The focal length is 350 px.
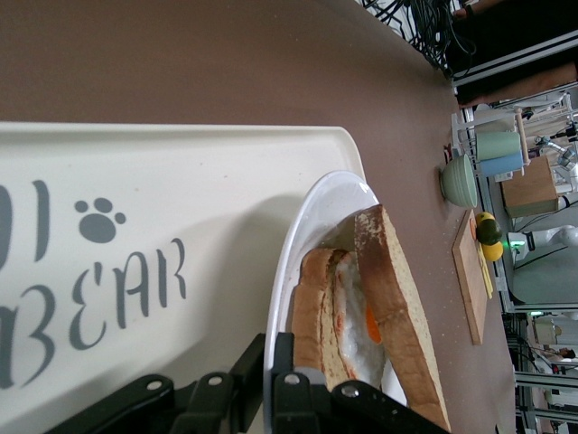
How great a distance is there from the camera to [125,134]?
0.16m

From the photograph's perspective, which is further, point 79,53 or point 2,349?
point 79,53

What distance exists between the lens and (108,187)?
0.15m

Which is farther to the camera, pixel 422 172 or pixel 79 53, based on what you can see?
pixel 422 172

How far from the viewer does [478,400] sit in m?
0.73

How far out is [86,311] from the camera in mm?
138

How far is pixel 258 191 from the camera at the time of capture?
238mm

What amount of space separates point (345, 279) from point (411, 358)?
5.3 cm

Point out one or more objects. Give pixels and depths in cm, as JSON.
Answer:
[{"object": "fried egg", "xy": [357, 334], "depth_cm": 19.9}]

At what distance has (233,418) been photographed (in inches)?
3.80

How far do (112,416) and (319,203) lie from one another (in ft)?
0.48

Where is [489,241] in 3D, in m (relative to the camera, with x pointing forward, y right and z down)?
(0.969, 0.552, 0.058)

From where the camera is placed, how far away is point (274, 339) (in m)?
0.14

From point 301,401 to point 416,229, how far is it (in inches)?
19.28

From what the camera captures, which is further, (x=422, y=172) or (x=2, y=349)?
(x=422, y=172)

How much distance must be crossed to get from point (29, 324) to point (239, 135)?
0.507 feet

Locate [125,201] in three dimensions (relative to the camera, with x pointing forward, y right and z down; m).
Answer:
(0.160, -0.076, -0.009)

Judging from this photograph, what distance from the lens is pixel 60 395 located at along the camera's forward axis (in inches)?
4.96
